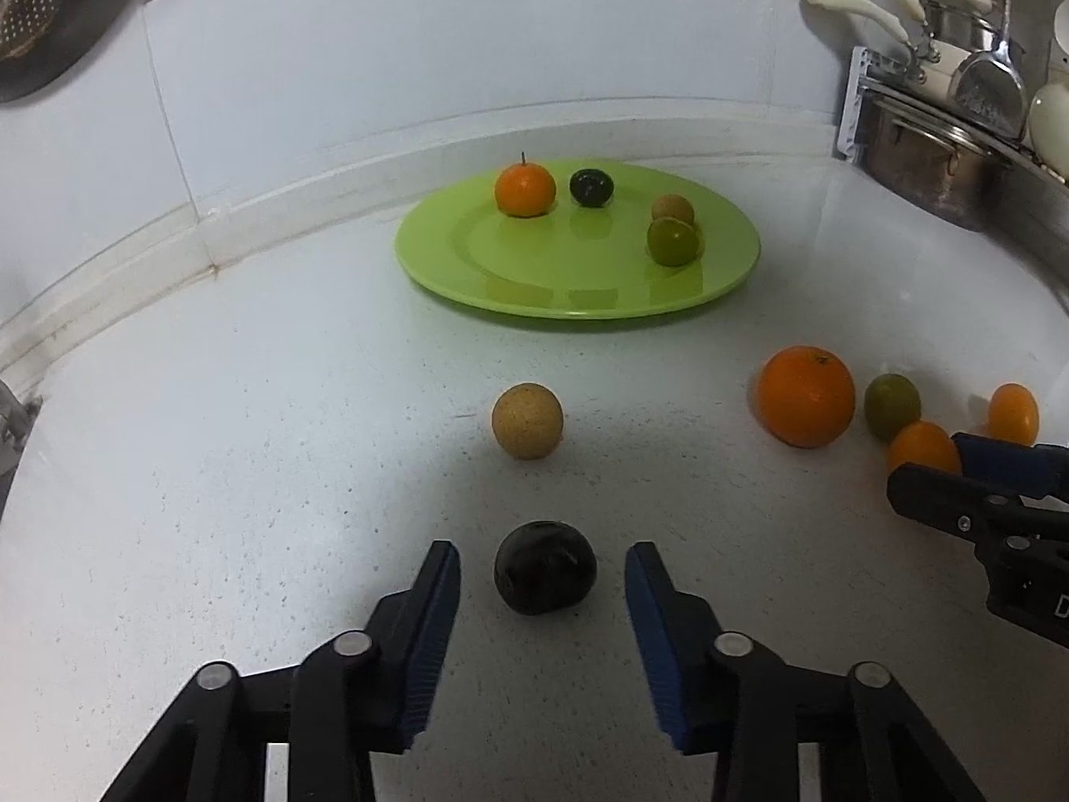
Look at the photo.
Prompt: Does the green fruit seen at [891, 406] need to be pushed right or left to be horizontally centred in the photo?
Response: Left

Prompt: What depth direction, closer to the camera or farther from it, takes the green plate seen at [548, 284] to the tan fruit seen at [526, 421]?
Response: Closer

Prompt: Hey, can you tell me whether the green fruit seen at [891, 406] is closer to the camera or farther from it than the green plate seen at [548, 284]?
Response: Closer

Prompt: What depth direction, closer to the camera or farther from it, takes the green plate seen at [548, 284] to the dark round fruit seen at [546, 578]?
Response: Closer

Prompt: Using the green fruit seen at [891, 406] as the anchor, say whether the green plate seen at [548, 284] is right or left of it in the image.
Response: Left

